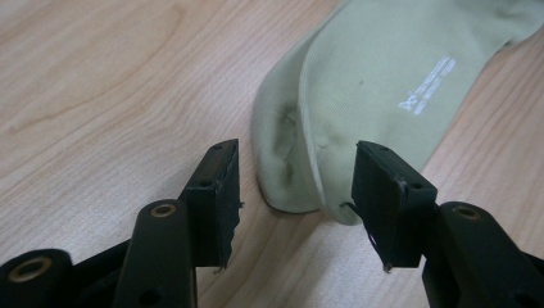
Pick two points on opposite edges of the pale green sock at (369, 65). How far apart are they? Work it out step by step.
Actual size ~ 8.0 cm
Endpoints: (326, 21), (441, 137)
Apparent size = sqrt((441 - 326)**2 + (137 - 21)**2) = 163 px
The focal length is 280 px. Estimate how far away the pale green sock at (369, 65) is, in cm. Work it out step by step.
Distance from the camera = focal length * actual size / apparent size = 280 * 8.0 / 163 = 13.7 cm
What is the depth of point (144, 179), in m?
0.120
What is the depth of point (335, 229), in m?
0.121
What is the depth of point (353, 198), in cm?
9.7
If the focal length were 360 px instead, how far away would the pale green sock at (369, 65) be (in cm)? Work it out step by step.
Distance from the camera = focal length * actual size / apparent size = 360 * 8.0 / 163 = 17.7 cm
